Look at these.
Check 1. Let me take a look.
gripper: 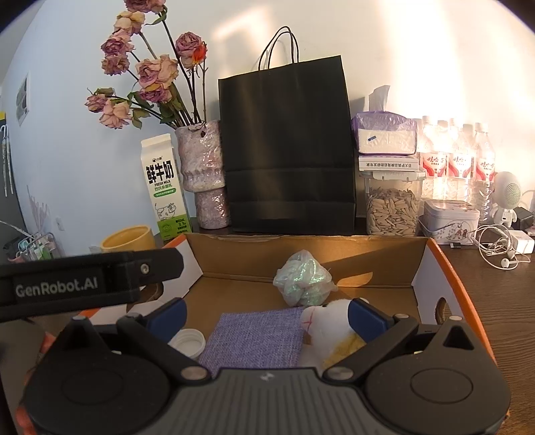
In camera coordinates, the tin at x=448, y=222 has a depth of 34.7 cm.
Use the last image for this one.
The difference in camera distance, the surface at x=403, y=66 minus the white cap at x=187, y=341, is 13.2 cm.
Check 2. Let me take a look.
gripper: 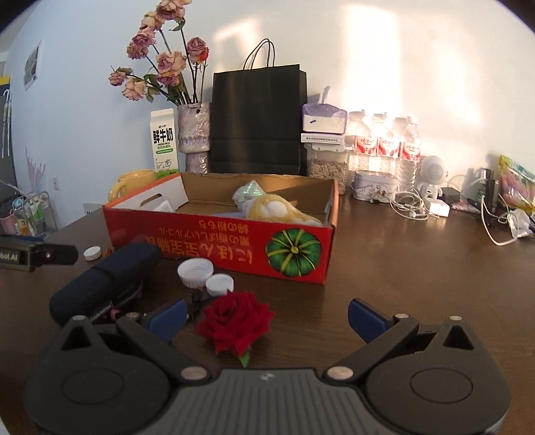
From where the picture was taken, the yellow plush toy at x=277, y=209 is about 28.8 cm away.
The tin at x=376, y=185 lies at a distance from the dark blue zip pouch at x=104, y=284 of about 56.2 cm.
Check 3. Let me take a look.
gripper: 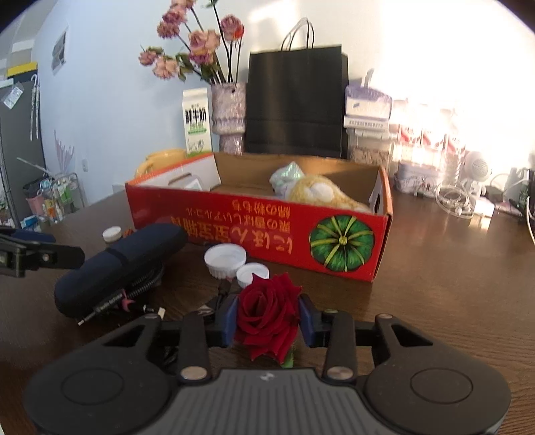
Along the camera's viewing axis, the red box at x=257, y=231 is 24.5 cm out.
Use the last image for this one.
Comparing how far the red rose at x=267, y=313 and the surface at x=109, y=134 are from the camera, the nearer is the red rose at x=267, y=313.
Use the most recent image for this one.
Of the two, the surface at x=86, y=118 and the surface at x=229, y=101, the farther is the surface at x=86, y=118.
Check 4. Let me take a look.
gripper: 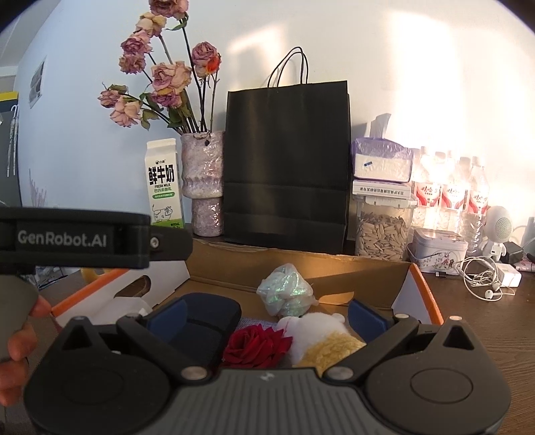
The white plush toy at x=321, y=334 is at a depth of 15.8 cm.
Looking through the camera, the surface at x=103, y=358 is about 5.3 cm away.
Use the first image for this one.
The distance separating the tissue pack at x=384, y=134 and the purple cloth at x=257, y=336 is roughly 34.0 cm.
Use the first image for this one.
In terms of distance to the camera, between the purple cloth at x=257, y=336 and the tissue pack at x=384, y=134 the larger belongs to the tissue pack.
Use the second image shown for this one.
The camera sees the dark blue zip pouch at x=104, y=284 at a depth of 19.2 cm.
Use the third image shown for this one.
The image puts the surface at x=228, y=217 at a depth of 25.0 cm.
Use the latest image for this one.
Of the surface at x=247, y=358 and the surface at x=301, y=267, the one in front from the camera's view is the surface at x=247, y=358.
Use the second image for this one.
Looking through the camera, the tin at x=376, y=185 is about 54.0 cm away.
